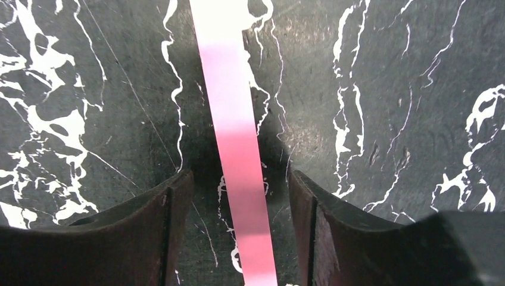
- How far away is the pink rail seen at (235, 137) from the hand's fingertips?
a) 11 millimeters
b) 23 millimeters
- b
